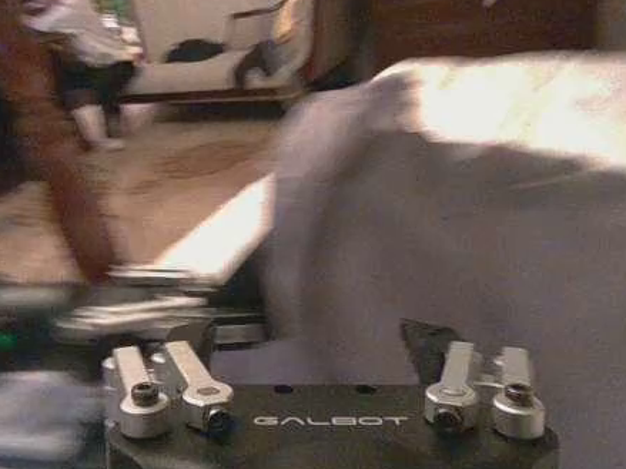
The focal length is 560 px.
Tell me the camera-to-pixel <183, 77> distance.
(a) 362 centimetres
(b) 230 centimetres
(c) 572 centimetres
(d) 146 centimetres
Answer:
a
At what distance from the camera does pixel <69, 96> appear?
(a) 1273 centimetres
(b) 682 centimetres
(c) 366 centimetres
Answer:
c
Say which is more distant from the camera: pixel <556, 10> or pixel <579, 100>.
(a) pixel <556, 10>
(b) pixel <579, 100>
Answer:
a
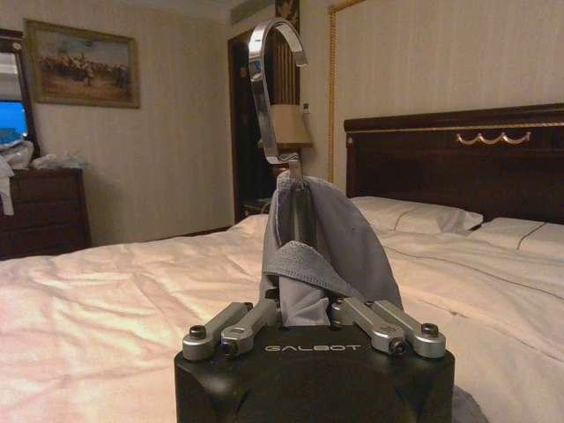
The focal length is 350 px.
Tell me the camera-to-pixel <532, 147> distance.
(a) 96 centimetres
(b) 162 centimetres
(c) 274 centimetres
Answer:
b
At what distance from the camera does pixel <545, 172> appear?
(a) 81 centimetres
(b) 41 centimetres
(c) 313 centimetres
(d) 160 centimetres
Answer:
d
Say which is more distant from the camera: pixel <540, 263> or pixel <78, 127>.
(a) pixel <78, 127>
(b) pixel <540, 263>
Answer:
a
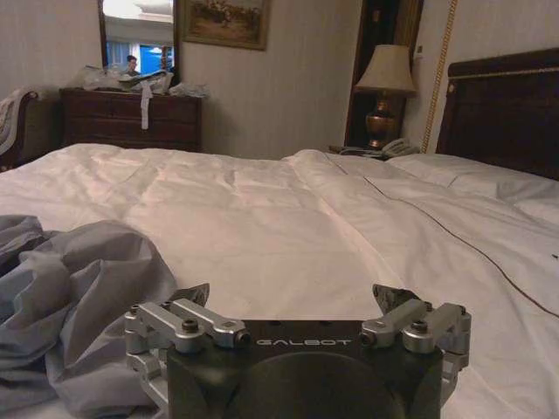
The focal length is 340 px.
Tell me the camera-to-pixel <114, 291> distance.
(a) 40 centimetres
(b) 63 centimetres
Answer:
a
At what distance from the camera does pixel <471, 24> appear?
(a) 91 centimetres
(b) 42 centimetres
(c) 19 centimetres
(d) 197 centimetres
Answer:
d
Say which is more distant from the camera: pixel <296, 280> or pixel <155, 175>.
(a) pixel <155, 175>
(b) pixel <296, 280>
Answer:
a
